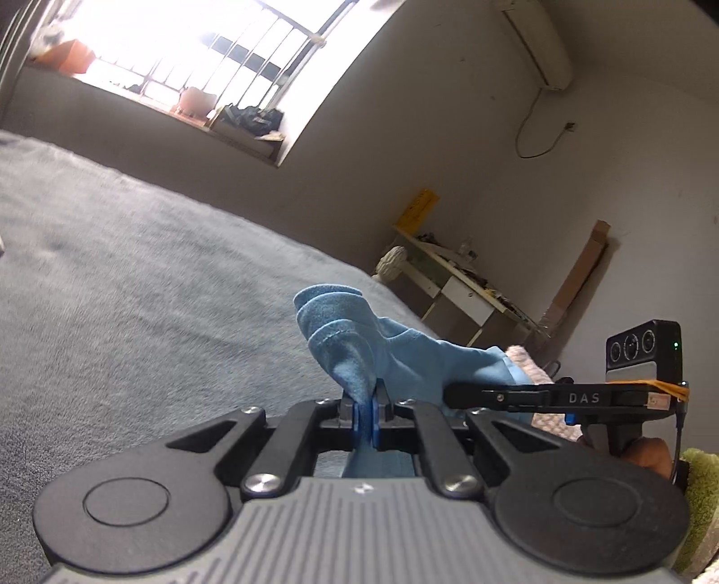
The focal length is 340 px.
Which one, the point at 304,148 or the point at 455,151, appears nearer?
the point at 304,148

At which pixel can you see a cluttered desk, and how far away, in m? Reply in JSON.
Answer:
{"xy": [458, 279], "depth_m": 1.450}

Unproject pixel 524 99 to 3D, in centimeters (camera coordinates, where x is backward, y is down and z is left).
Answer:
(-175.8, -140.0, -110.8)

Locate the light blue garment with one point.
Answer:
(404, 354)

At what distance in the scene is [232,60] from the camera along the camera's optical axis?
1517 mm

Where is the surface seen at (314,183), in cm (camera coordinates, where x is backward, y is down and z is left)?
(-152.5, -58.6, 22.7)

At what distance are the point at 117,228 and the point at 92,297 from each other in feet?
0.624

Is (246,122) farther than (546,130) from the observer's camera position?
No

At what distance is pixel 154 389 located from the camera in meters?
0.222

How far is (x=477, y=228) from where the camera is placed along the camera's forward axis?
6.325 ft

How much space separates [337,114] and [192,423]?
152.9cm

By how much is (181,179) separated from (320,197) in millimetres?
680

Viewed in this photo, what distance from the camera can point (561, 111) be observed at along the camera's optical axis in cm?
166.4

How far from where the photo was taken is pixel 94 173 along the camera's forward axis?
0.473 m

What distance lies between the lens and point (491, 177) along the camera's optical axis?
196.0 centimetres

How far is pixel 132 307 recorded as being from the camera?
0.922 ft

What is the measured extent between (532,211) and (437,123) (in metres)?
0.741

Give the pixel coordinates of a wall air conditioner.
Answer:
(534,40)

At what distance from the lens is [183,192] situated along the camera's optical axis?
1.225 metres

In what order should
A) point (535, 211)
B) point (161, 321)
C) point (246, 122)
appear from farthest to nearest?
point (535, 211)
point (246, 122)
point (161, 321)
